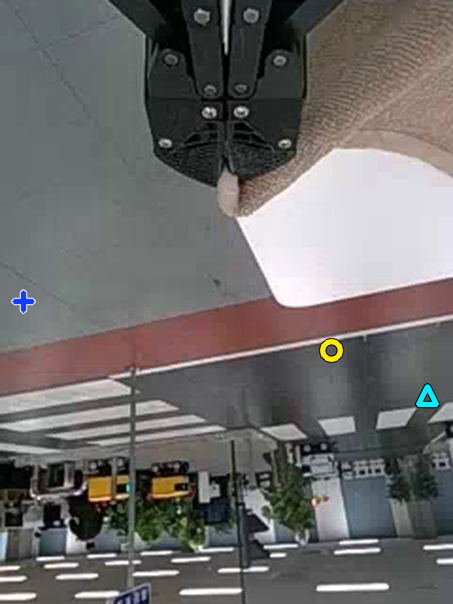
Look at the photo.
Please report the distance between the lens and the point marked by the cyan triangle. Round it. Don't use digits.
Five hundred thirty-five centimetres.

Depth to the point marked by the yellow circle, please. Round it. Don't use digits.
Three hundred thirty-four centimetres.

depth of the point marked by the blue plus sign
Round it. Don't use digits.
Two hundred eighteen centimetres.

